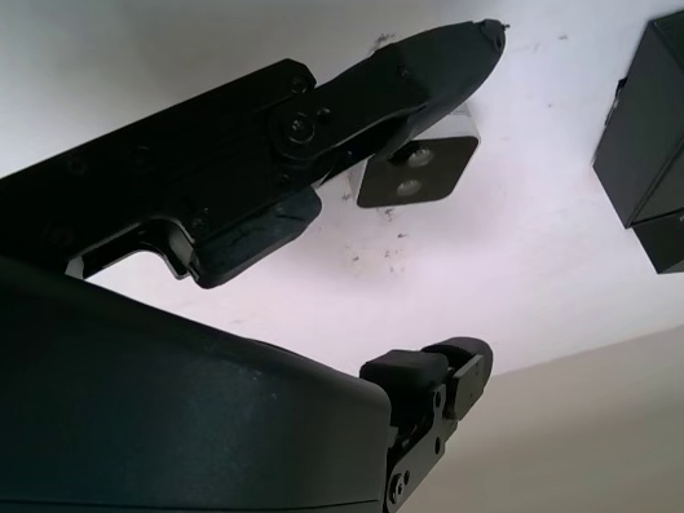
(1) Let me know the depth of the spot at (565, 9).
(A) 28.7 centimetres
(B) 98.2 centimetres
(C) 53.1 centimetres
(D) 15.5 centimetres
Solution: (D)
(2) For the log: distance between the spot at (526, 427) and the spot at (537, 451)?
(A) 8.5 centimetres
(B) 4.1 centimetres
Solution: (B)
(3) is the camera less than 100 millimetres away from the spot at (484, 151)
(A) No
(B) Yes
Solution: (A)
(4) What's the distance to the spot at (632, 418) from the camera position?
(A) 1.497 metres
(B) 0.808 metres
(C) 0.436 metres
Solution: (B)
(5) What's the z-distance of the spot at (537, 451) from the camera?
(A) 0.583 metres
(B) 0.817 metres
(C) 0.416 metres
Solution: (B)
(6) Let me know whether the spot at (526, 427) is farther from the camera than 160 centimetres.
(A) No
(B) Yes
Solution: (A)
